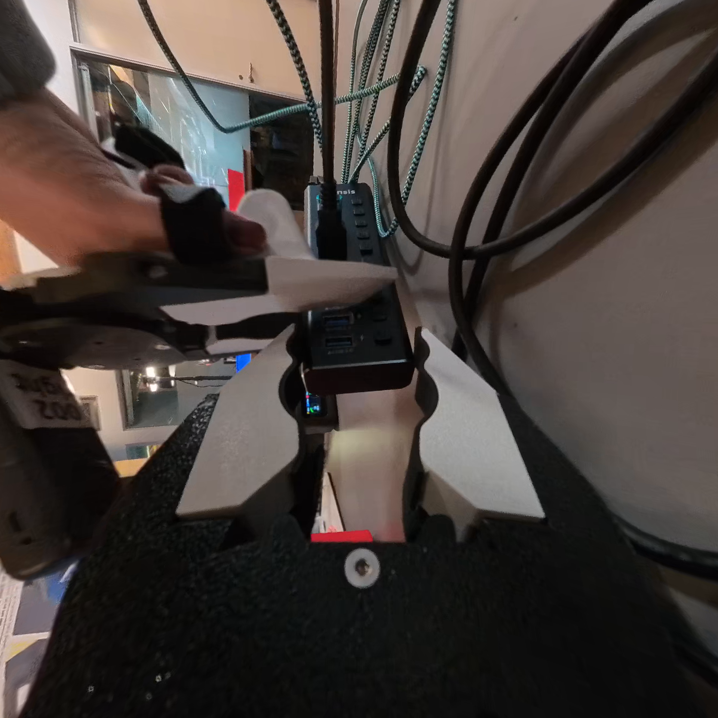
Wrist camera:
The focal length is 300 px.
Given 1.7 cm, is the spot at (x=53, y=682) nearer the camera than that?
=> No.
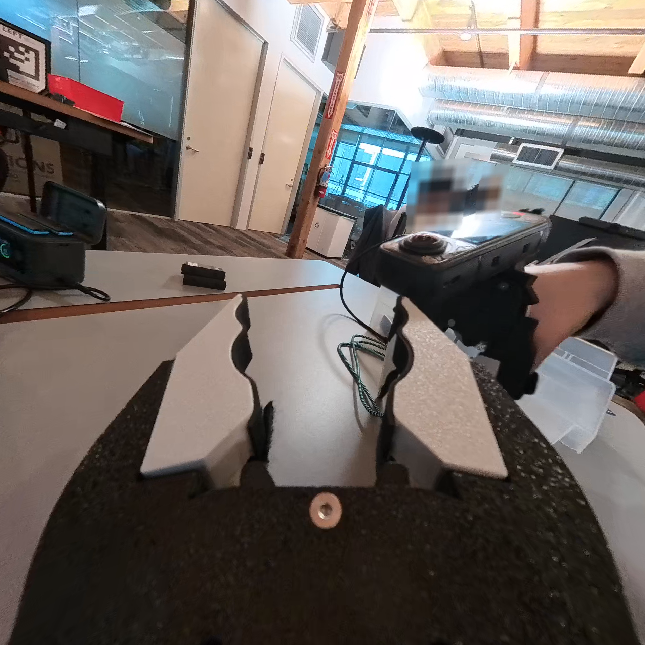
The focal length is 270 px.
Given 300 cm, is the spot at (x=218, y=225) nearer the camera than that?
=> No.
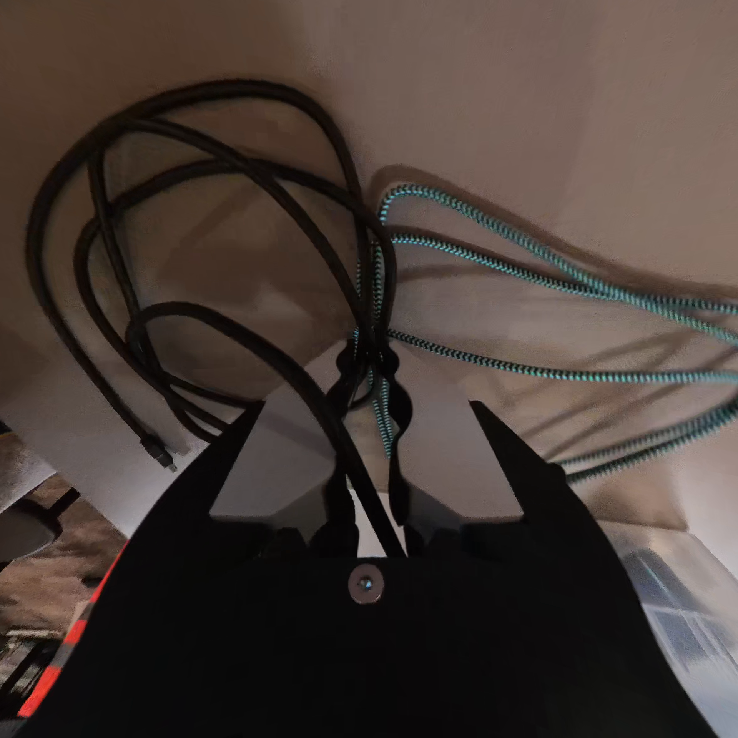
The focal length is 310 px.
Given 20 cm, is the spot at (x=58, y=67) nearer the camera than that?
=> Yes.
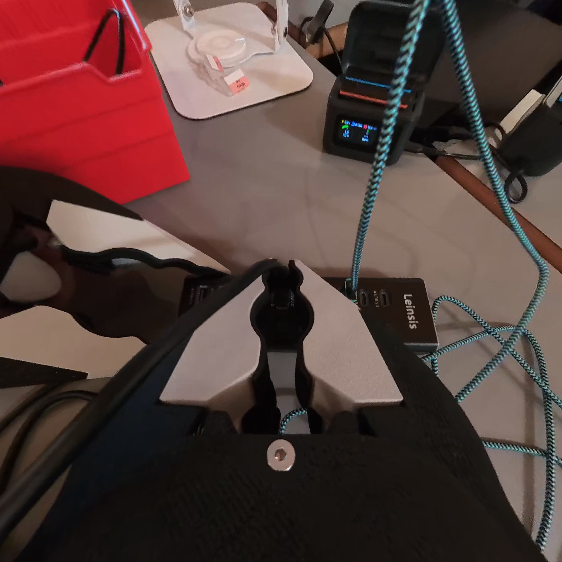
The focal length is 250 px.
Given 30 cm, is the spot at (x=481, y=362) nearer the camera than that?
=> Yes.
